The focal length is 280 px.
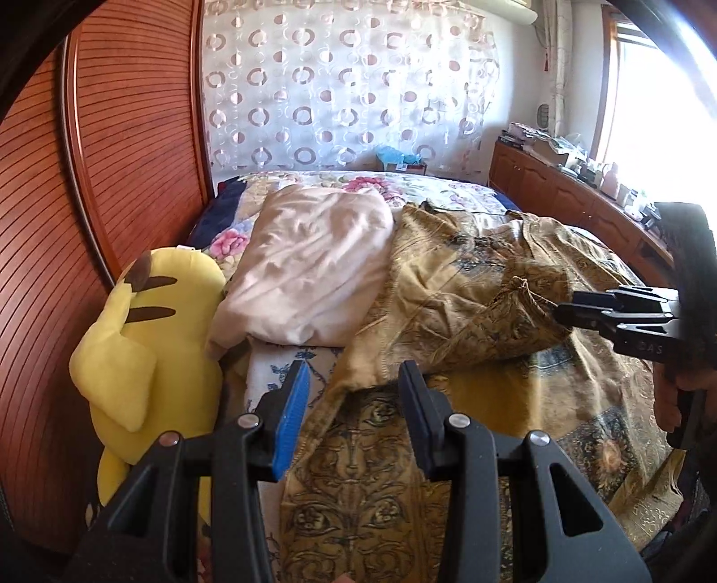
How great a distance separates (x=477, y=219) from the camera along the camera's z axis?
39.3 centimetres

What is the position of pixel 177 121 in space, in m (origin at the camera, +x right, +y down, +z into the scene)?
(-0.644, -0.635, 0.684)

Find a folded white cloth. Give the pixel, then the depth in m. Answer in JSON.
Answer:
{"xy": [308, 264], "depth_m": 0.258}

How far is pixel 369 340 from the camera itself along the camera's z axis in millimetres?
198

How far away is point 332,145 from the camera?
1827mm

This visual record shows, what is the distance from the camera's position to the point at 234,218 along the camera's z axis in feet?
2.65

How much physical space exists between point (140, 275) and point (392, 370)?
1.385 ft

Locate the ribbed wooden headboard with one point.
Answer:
(112, 157)

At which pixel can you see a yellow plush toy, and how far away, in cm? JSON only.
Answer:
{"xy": [148, 341], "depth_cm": 29.9}

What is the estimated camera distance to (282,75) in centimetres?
139.7

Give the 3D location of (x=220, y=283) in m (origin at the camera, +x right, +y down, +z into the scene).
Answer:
(-0.246, -0.026, 0.456)

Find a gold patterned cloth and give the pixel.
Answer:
(448,291)

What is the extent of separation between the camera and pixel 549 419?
0.528 feet

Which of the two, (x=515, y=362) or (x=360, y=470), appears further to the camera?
(x=515, y=362)

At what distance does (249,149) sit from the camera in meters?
1.74

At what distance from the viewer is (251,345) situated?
21.2cm

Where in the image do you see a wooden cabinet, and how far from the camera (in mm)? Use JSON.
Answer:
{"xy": [560, 188], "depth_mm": 1314}

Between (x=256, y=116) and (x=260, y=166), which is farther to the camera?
(x=260, y=166)

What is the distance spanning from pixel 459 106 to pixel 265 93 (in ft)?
4.74

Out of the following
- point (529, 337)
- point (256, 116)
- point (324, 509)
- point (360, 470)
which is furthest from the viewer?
point (256, 116)

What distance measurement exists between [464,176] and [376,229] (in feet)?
7.18

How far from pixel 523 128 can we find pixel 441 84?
0.72 meters
